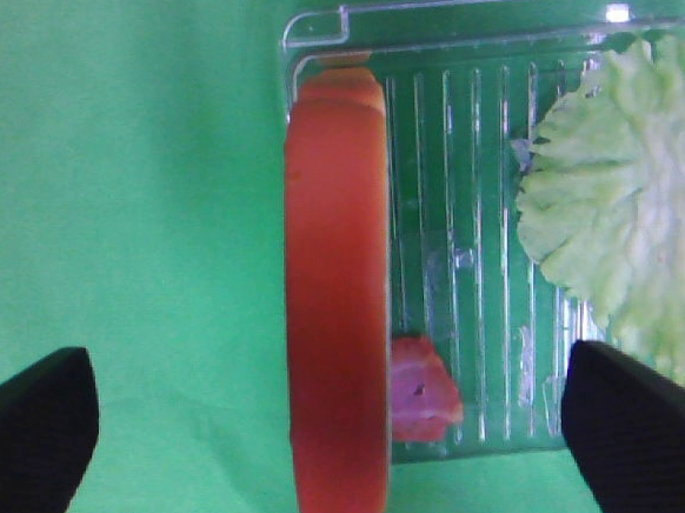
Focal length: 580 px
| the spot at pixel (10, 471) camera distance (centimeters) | 9 |
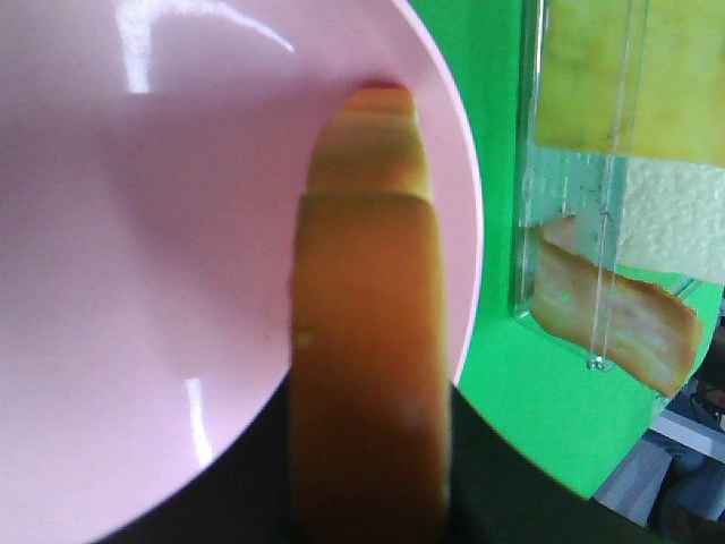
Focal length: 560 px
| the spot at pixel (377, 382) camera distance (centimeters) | 6 |
